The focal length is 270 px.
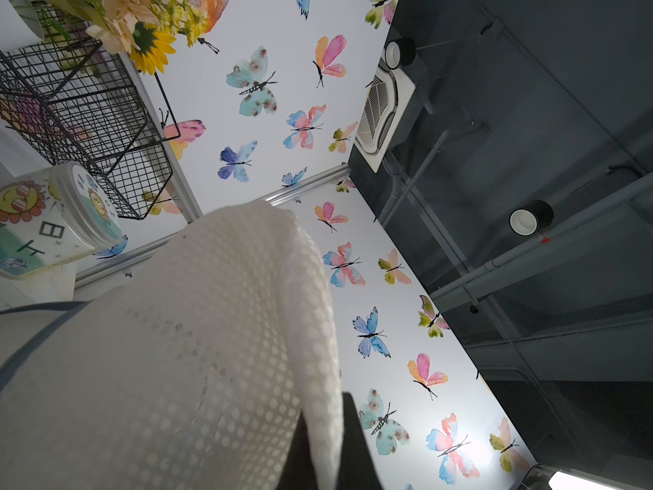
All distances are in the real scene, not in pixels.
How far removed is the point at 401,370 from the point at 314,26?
81.9 cm

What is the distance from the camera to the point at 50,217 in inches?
9.32

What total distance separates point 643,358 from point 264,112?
8.916 ft

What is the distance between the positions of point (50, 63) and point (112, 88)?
0.07m

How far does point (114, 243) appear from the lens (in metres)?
0.29

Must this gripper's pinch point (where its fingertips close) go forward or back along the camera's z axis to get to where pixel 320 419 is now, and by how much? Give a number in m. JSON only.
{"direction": "back", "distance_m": 0.026}

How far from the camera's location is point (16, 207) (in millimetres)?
229

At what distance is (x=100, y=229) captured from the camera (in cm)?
26.1

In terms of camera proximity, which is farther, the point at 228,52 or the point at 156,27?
the point at 228,52

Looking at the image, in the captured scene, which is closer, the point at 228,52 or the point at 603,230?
the point at 228,52

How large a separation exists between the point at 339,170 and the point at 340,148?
3.92 inches

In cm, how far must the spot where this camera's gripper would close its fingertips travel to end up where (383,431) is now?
75.7

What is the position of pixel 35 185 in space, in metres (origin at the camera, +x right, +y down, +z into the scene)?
(-0.252, -0.048, 0.237)

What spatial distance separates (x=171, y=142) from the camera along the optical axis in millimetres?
588

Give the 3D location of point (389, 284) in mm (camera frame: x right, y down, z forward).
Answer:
(204, 122, 889)

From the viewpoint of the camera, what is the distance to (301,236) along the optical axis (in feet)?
0.31

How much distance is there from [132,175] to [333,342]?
65.6cm

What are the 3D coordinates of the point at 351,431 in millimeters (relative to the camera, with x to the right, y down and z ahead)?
(7, 46, 72)

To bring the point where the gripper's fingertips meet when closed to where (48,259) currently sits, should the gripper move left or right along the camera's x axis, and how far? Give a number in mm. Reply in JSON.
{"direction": "left", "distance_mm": 258}

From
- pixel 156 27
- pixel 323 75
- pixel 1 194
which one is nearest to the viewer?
pixel 1 194

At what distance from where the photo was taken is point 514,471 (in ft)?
2.38

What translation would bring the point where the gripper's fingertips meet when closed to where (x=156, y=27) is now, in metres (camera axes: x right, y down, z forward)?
(-0.220, -0.314, 0.264)

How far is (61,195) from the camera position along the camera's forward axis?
0.786 feet

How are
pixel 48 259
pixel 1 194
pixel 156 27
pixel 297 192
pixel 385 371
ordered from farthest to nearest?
pixel 297 192
pixel 385 371
pixel 156 27
pixel 48 259
pixel 1 194

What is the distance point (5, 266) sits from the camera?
0.24 metres

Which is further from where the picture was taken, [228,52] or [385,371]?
[385,371]

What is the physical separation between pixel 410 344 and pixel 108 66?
0.88m
